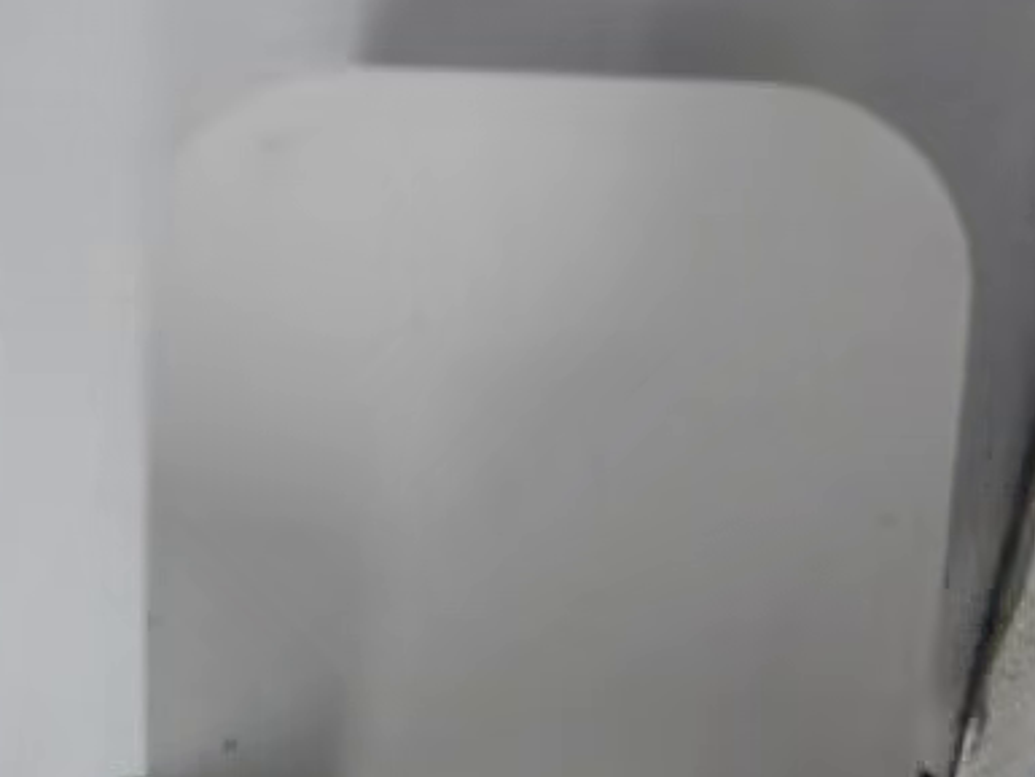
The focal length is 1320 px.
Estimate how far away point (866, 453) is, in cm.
9.5
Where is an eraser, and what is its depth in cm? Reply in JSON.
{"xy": [533, 686], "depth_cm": 9.9}
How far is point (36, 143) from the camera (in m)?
0.149
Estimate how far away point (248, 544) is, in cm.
9.9
